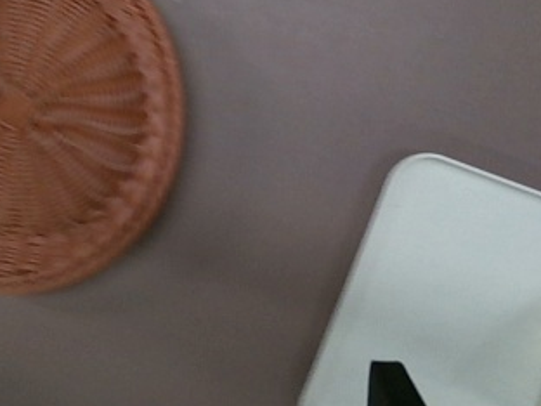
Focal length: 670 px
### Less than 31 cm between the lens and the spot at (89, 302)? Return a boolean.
false

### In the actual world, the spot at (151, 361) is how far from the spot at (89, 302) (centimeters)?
7.6 cm

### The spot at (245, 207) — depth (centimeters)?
57.4 cm

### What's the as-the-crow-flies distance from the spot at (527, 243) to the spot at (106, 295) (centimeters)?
35.9 cm

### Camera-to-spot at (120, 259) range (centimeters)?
58.3 cm

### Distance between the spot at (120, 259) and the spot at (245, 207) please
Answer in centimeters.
11.8 cm

